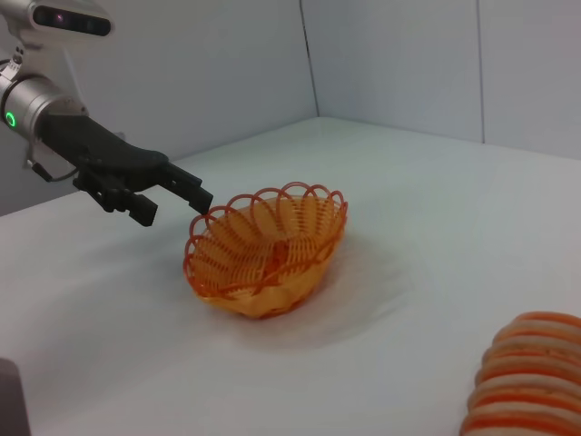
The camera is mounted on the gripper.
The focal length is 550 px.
distance camera to the point at 132,84 = 837 millimeters
the point at 311,274 depth from viewpoint = 382 millimeters
Euclidean distance the point at 427,137 to the point at 308,298 = 404 millimeters
the point at 427,137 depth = 742 millimeters
d(the point at 132,84, the point at 342,244) = 506 millimeters
distance from camera to the point at 308,298 = 415 millimeters
nearer of the point at 434,242 and the point at 101,378 = The point at 101,378
